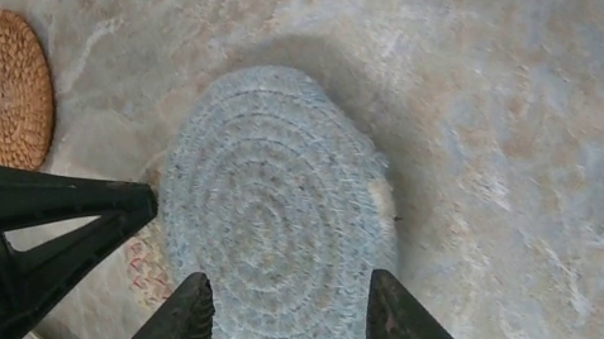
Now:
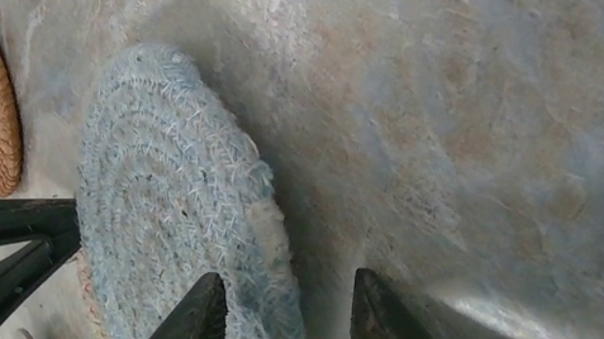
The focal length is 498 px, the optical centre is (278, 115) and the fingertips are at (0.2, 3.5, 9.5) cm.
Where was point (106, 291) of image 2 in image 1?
[184, 257]
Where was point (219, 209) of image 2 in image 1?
[340, 183]
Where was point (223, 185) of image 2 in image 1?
[348, 167]
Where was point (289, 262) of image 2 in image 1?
[394, 219]
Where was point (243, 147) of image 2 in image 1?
[366, 142]
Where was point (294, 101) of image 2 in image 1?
[392, 116]
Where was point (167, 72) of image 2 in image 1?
[303, 88]
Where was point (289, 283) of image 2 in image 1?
[395, 232]
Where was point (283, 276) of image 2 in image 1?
[392, 226]
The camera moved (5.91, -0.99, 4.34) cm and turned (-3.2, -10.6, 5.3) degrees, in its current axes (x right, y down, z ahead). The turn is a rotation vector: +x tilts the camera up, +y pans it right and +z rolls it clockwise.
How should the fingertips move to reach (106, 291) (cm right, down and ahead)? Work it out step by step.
Same point in image 1: (184, 257)
Lens distortion: small
Corrected for the turn = (184, 257) rotated by (3.2, 10.6, -5.3) degrees = (290, 229)
Shift in x = 290 - 106 = 184 px
Pixels from centre = 290 - 278 = 12 px
Depth = (focal length * move right - pixels from centre * move ahead) / shift = (498 * 5.91 - 12 * 4.34) / 184 = (2943.18 - 52.08) / 184 = 2891.1 / 184 = 15.7 cm
Right of the camera = (x - centre x) * depth / focal length = (106 - 278) * 15.7 / 498 = -5.4 cm
Down from the camera = (y - centre y) * depth / focal length = (291 - 115) * 15.7 / 498 = 5.5 cm
From the fingertips = (right, down, depth) - fingertips = (-5.4, 5.5, 15.7) - (0.2, 3.5, 9.5) = (-5.6, 2.0, 6.2) cm
Between the fingers? no
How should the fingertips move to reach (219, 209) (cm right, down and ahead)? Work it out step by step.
Same point in image 1: (340, 183)
Lens distortion: small
Corrected for the turn = (340, 183) rotated by (3.2, 10.6, -5.3) degrees = (441, 147)
Shift in x = 441 - 219 = 222 px
Pixels from centre = 441 - 278 = 163 px
Depth = (focal length * move right - pixels from centre * move ahead) / shift = (498 * 5.91 - 163 * 4.34) / 222 = (2943.18 - 707.42) / 222 = 2235.76 / 222 = 10.1 cm
Right of the camera = (x - centre x) * depth / focal length = (219 - 278) * 10.1 / 498 = -1.2 cm
Down from the camera = (y - centre y) * depth / focal length = (209 - 115) * 10.1 / 498 = 1.9 cm
From the fingertips = (right, down, depth) - fingertips = (-1.2, 1.9, 10.1) - (0.2, 3.5, 9.5) = (-1.4, -1.6, 0.6) cm
Between the fingers? maybe
